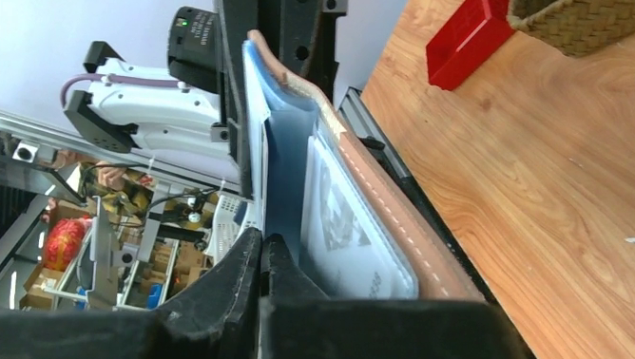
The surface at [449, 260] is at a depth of 7.4 cm.
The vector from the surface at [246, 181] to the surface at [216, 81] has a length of 17.0 cm.
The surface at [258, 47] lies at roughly 15.8 cm from the camera.
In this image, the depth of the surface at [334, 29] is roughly 25.0 cm.
